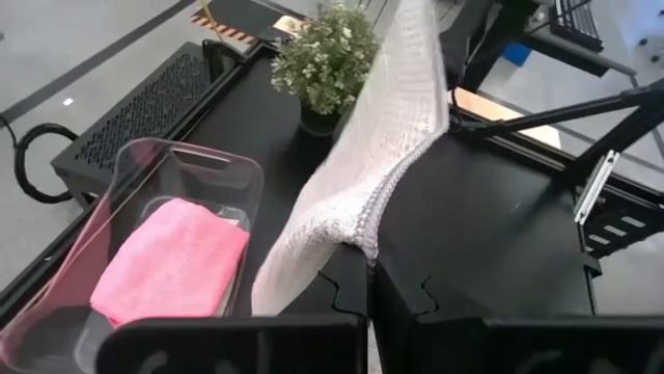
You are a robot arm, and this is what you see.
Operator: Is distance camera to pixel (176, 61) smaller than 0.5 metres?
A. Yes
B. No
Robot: B
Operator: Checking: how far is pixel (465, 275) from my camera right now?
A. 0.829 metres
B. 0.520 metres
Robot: B
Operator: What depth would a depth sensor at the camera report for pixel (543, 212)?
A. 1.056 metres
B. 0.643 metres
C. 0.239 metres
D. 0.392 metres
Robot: B
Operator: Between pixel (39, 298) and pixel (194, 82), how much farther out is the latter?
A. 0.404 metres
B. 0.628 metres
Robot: B
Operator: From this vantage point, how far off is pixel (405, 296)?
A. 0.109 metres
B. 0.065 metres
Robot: B
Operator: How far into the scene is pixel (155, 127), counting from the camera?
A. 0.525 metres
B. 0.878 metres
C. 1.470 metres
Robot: B
